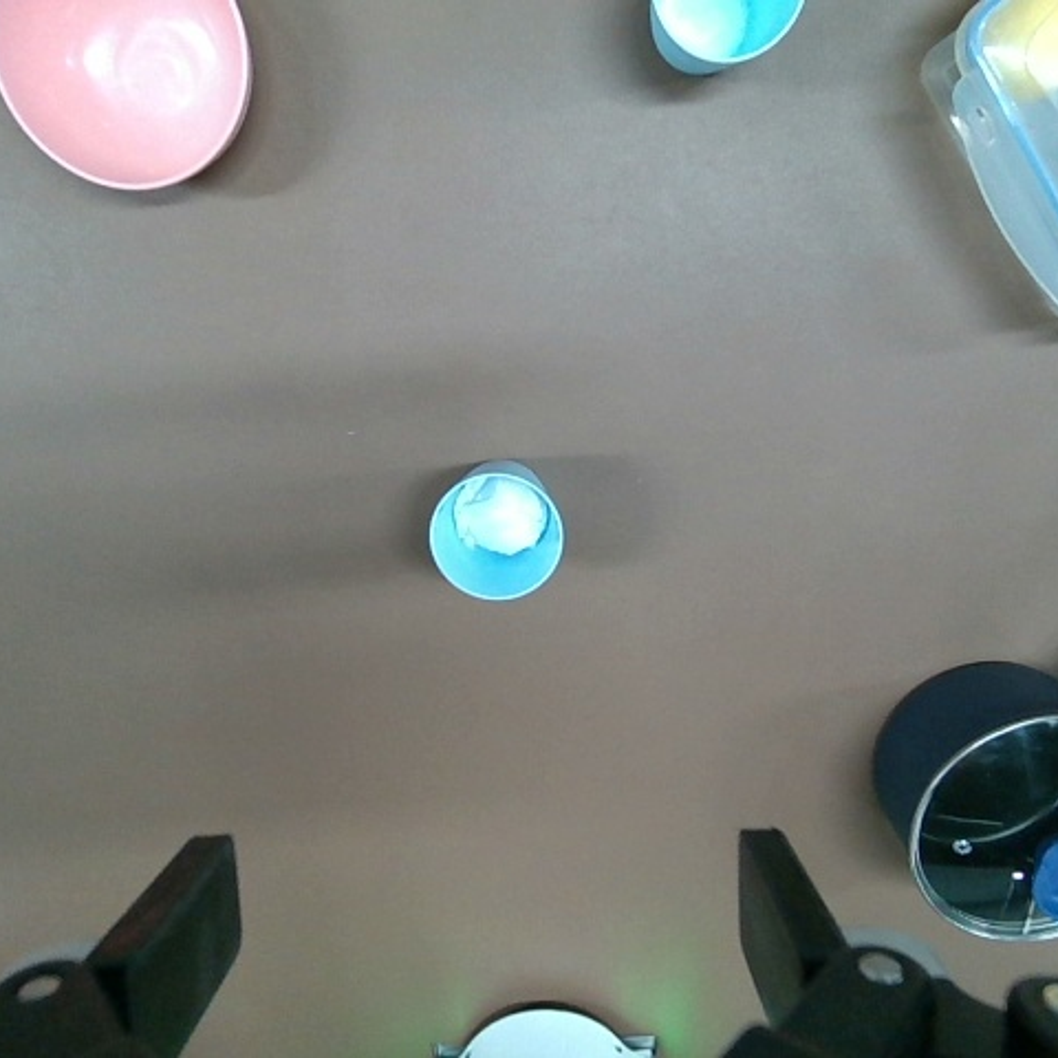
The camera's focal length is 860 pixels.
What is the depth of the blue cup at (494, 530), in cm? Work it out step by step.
True size ≈ 8.5 cm
Edges: (452, 488), (544, 580)
Apparent size = √((544 − 452)² + (580 − 488)²) = 130 px
Distance from the camera = focal length × true size ÷ apparent size = 860 × 8.5 ÷ 130 = 56.2 cm
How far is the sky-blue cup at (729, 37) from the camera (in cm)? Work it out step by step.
True size ≈ 6.9 cm
Edges: (653, 37), (783, 37)
Apparent size = 783 − 653 = 130 px
Distance from the camera = focal length × true size ÷ apparent size = 860 × 6.9 ÷ 130 = 45.6 cm
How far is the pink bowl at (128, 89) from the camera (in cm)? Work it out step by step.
True size ≈ 12.7 cm
Edges: (3, 94), (247, 94)
Apparent size = 247 − 3 = 244 px
Distance from the camera = focal length × true size ÷ apparent size = 860 × 12.7 ÷ 244 = 44.8 cm
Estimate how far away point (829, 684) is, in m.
0.606
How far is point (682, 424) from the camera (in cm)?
55.1
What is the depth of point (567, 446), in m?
0.557
